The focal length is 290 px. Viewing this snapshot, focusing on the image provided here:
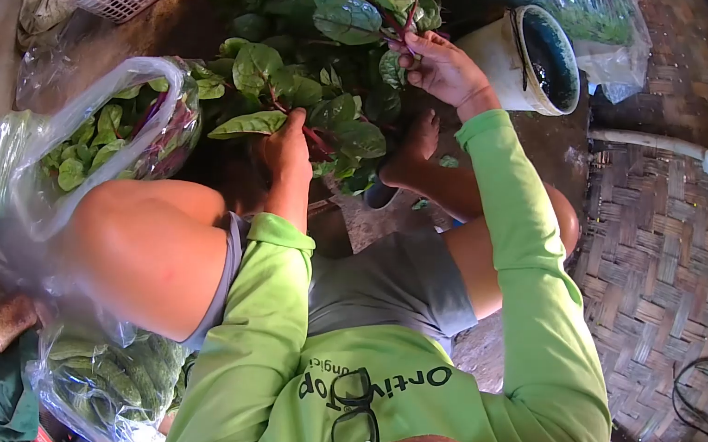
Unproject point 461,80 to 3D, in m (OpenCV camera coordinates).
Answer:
(0.148, -0.196, 0.339)

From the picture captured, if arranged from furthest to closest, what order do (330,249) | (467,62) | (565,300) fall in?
(330,249) → (467,62) → (565,300)

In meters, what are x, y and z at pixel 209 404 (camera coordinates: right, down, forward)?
(-0.128, 0.161, 0.191)

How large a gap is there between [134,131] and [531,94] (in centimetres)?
79.7

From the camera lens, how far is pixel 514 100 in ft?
1.967

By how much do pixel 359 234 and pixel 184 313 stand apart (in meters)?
0.559

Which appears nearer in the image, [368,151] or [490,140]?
[490,140]

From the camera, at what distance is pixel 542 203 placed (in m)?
0.307

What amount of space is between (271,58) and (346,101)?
15.8 cm

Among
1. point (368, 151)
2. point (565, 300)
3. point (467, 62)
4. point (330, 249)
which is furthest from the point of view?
point (330, 249)

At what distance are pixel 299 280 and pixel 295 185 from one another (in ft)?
0.420

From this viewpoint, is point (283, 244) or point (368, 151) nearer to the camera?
point (283, 244)

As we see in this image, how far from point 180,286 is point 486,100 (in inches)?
17.39

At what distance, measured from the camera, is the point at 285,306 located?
311mm

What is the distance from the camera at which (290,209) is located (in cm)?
36.9

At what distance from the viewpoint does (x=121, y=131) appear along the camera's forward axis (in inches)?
12.59

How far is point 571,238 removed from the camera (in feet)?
1.137

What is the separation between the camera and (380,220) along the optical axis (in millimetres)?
787

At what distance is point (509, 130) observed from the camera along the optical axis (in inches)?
13.06

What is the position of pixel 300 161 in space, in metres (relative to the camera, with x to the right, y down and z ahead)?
(-0.075, -0.085, 0.398)

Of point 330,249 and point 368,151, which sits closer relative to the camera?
point 368,151

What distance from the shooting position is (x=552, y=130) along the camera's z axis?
39.89 inches

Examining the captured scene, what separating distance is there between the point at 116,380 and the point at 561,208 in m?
0.765
